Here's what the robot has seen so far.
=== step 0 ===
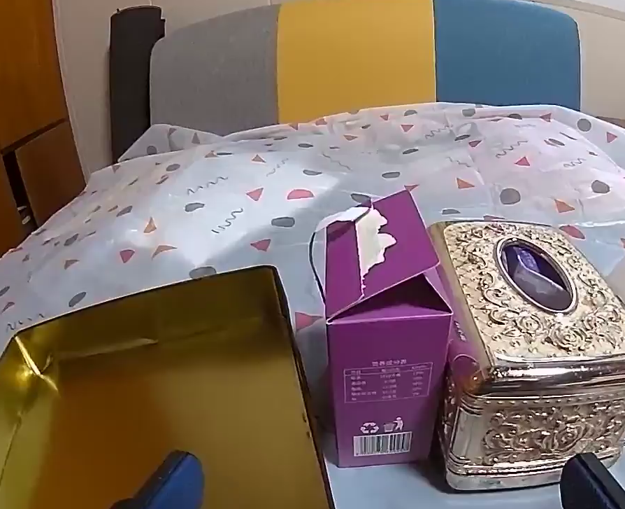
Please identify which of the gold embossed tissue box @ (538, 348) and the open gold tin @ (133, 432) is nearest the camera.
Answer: gold embossed tissue box
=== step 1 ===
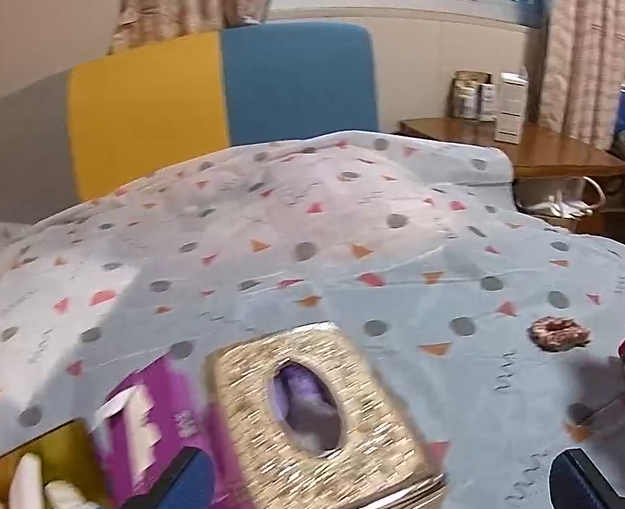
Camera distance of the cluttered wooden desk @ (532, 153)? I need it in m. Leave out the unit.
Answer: 1.052
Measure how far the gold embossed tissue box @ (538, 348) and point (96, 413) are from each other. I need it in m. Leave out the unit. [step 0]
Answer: 0.333
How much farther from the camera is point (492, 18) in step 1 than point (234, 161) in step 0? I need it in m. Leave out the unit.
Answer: 0.637
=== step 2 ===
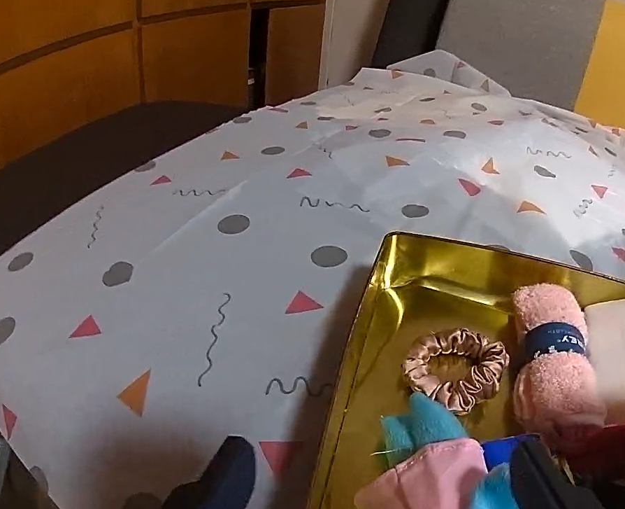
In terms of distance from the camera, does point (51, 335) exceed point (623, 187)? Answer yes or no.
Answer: no
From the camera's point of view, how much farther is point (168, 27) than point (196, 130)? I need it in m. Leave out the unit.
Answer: 0.242
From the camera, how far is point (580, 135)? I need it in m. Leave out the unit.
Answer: 0.721
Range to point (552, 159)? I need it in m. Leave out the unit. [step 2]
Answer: 0.527
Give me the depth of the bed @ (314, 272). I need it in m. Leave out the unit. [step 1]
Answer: 0.598
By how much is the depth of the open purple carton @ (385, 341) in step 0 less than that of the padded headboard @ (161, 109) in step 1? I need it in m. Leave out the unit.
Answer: 0.743
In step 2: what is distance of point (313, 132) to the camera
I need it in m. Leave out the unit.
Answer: 0.612
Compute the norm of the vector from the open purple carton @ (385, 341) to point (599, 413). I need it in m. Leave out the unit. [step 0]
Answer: 0.124
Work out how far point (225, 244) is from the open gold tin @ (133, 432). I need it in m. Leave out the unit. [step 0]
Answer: 0.279
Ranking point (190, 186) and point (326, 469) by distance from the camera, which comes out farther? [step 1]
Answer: point (190, 186)
